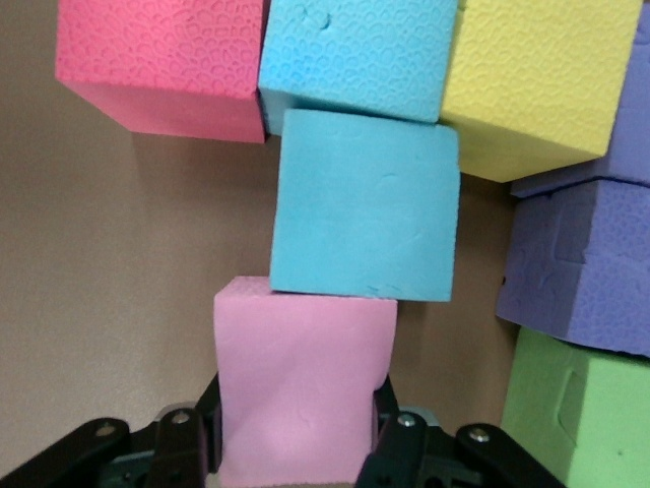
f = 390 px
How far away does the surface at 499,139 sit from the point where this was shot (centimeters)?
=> 13.6 centimetres
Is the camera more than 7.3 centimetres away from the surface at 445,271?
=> yes
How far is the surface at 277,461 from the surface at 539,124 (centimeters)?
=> 14.0 centimetres
